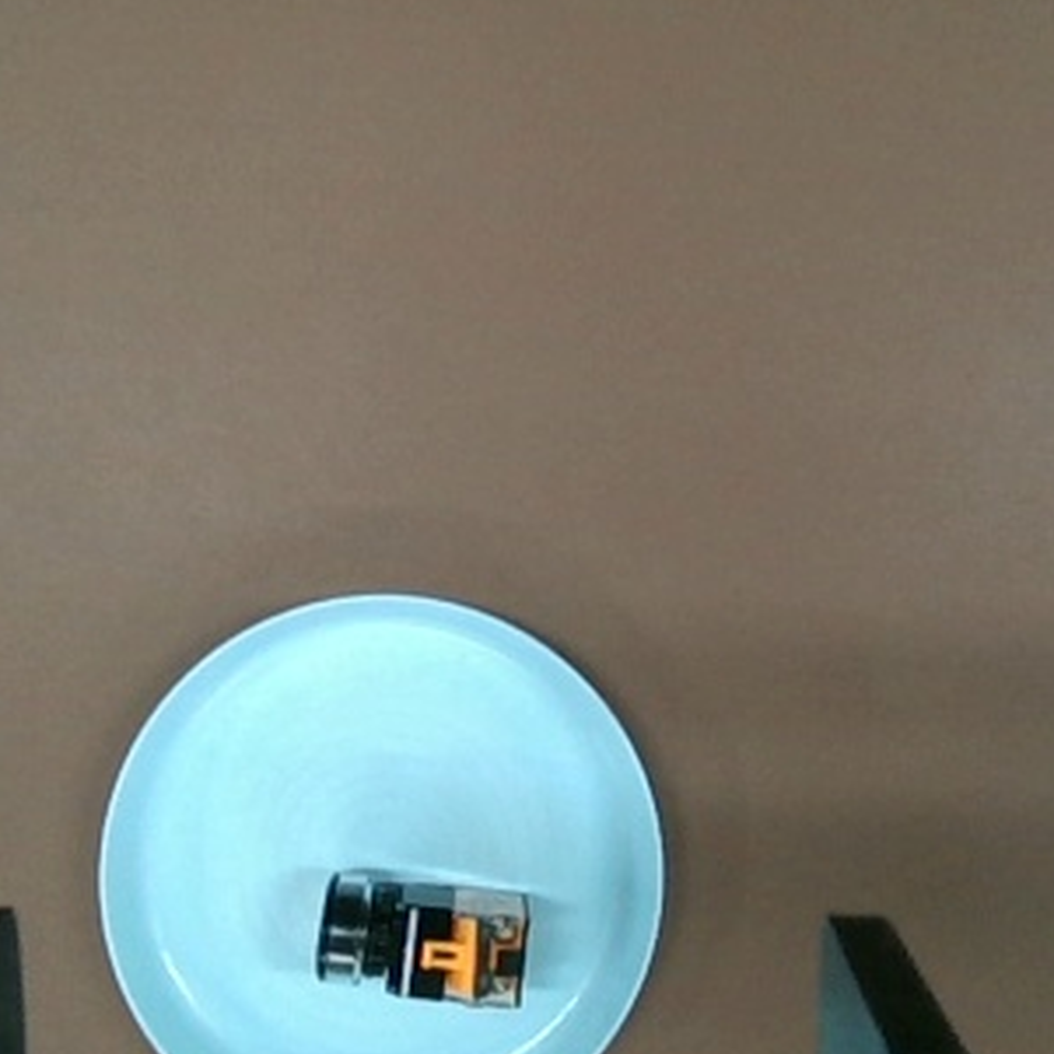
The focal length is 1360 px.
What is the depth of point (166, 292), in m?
0.470
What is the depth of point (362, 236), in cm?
47.2
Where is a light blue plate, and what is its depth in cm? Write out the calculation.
Pixel: (365, 733)
Opposite edges: (103, 878), (660, 878)
Size in pixels = 660 - 103 = 557 px
Real size ≈ 18.5 cm
Depth = focal length * real size / size in pixels = 1360 * 18.5 / 557 = 45.2 cm
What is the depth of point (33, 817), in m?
0.463
